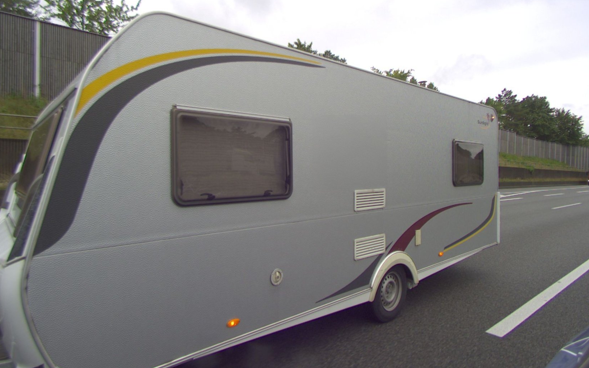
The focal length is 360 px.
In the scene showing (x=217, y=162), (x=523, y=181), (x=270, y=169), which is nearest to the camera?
(x=217, y=162)

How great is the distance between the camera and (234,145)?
234cm

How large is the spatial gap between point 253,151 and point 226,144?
22 centimetres

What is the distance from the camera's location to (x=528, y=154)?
69.3 meters

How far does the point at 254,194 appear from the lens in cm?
250

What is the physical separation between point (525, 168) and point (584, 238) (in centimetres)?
5488

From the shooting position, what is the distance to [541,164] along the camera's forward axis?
67.8 meters

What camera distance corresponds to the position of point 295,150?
2.89 metres

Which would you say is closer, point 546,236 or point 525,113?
point 546,236

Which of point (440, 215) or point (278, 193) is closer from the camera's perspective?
point (278, 193)

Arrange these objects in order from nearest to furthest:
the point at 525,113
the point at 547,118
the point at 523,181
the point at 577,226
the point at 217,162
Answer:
the point at 217,162 < the point at 577,226 < the point at 523,181 < the point at 525,113 < the point at 547,118

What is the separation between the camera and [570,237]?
8845 mm

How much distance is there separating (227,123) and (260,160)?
1.21 ft

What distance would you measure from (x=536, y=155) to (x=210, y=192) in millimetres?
88079

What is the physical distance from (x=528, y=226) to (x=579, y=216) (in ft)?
14.0

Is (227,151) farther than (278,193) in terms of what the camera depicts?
No

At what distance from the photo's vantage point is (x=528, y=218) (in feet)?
42.0

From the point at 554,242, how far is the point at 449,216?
5508 millimetres

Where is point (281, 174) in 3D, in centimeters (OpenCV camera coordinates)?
(-11, -7, 275)

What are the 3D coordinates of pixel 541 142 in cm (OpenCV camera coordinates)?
(5373, -873, 7880)

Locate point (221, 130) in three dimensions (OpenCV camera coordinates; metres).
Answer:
(-0.49, -0.34, 2.32)

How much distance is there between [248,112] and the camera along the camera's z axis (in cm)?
246

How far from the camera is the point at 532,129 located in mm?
76474
